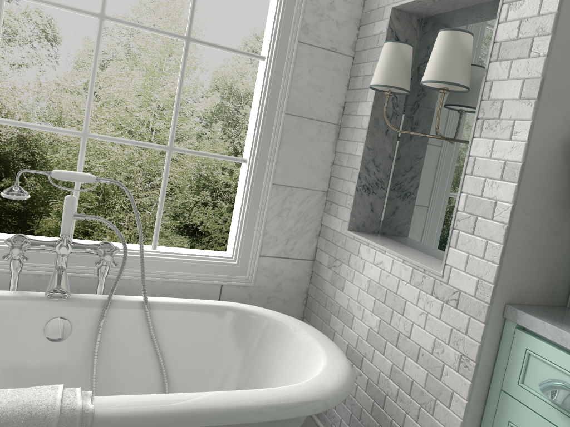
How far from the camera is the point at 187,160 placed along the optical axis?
7.49m

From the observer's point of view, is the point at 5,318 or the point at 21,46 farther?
the point at 21,46

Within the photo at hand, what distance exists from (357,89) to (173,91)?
5.21 m

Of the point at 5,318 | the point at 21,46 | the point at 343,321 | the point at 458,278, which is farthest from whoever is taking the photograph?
the point at 21,46

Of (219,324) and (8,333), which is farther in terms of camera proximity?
(219,324)

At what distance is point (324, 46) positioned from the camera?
254 cm

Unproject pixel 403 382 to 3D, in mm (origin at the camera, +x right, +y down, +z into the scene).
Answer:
(462, 743, 1926)

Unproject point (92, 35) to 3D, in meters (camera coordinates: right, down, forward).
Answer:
(-2.62, -2.14, 6.71)

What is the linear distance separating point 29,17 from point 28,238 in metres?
5.53

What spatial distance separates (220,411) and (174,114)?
1399 mm

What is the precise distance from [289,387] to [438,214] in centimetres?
100

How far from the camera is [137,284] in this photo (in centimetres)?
236

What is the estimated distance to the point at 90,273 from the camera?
227 centimetres

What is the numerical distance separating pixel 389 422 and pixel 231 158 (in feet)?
4.54

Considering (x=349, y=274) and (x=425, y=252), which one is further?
(x=349, y=274)

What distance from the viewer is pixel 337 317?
7.97ft

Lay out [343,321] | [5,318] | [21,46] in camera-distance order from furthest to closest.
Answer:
[21,46], [343,321], [5,318]

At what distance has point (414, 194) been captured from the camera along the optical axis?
2.29m

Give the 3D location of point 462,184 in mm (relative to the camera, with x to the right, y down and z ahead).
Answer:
(640, -30, 1774)

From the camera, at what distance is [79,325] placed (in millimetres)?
2002

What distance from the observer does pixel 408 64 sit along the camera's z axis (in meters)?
2.14

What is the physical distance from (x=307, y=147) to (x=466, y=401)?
142 cm

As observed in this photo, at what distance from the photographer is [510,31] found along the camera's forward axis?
1.67 meters
